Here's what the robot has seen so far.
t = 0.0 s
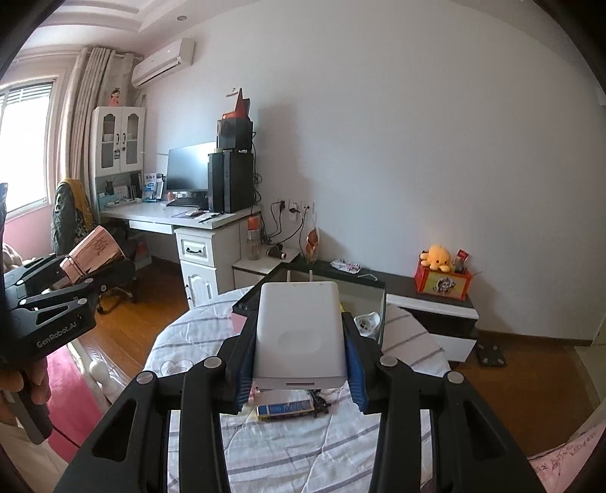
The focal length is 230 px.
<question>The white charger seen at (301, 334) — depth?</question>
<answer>approx. 9.4 centimeters</answer>
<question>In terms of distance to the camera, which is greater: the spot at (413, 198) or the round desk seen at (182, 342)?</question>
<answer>the spot at (413, 198)</answer>
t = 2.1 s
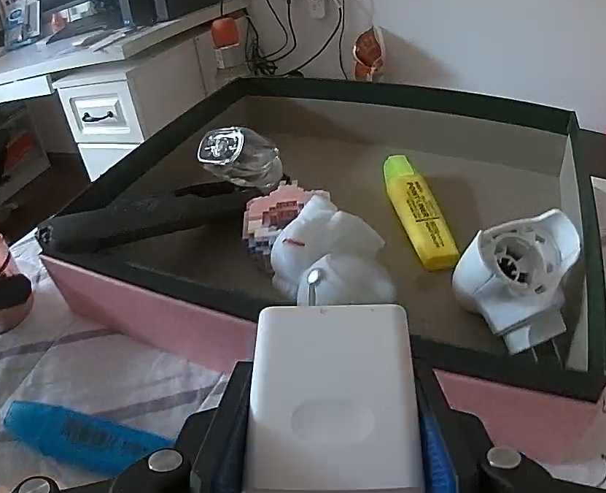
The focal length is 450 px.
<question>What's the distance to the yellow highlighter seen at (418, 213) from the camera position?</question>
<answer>approx. 25.7 centimeters</answer>
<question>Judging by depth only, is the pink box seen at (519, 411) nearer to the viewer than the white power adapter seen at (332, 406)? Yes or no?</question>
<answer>no</answer>
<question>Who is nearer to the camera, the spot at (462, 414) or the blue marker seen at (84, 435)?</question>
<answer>the spot at (462, 414)</answer>
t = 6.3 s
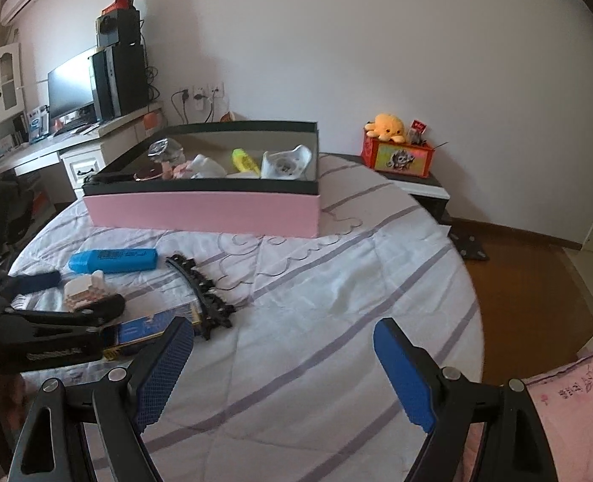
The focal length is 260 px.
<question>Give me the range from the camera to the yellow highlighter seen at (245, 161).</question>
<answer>approx. 35.0 centimeters</answer>
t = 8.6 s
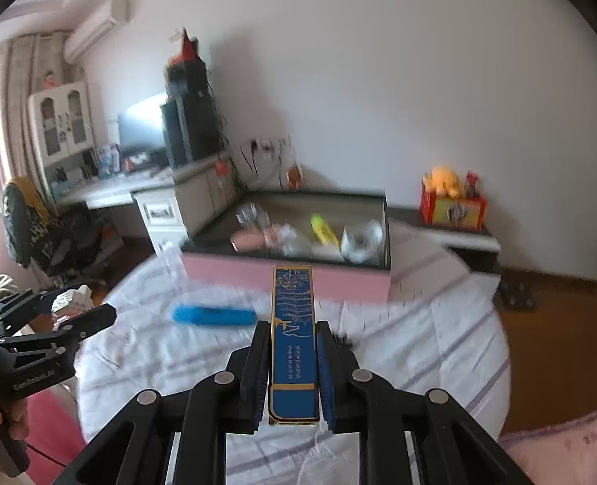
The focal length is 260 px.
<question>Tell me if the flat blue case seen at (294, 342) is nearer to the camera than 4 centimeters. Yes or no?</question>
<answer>no</answer>
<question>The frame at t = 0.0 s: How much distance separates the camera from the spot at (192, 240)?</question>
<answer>approx. 119.3 centimeters</answer>
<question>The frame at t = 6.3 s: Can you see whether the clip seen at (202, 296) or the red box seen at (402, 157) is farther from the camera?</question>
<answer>the red box</answer>
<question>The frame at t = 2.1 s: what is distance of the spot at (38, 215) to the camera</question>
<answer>approx. 178.1 centimeters</answer>
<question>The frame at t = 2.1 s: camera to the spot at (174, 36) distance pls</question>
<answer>approx. 103.5 centimeters</answer>
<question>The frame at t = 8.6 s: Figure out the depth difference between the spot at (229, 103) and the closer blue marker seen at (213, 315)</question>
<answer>approx. 101.2 centimeters</answer>
